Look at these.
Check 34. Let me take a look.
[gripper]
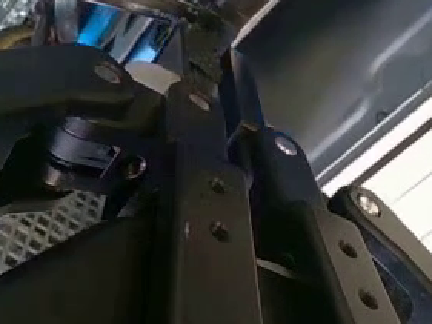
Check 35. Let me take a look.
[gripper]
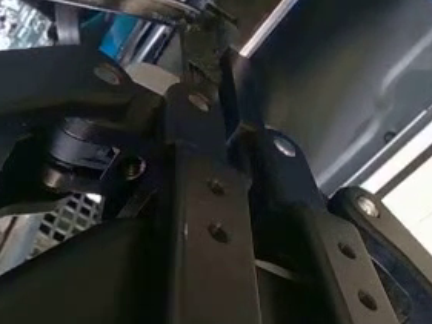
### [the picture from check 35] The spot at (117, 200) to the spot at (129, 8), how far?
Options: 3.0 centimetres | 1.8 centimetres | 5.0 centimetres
5.0 centimetres

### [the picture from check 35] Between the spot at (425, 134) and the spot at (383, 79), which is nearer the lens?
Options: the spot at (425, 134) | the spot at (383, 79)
the spot at (425, 134)

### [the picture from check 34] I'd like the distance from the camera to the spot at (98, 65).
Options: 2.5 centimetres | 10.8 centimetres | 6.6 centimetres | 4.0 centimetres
10.8 centimetres

